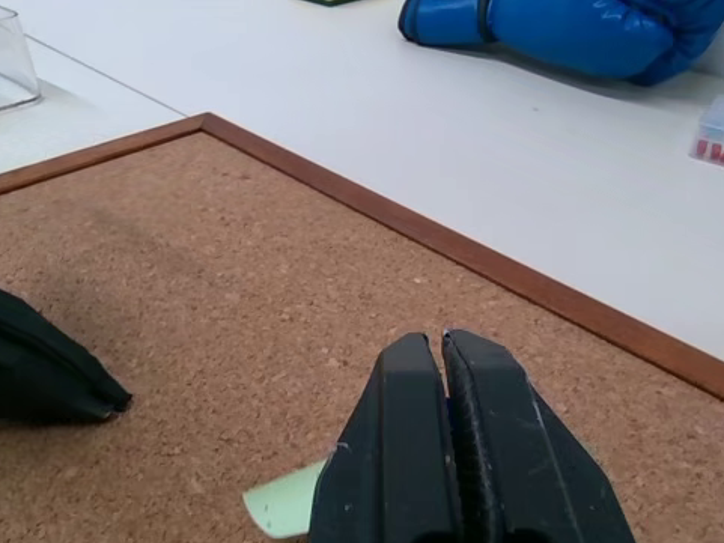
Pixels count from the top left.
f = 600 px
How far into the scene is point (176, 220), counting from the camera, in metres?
About 0.275 metres
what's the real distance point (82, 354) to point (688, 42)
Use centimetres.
About 44.1 centimetres
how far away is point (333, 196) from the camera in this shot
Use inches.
About 11.6 inches
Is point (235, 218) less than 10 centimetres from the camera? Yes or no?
No
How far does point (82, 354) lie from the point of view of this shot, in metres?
About 0.177 metres
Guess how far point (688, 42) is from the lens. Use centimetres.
About 42.0 centimetres
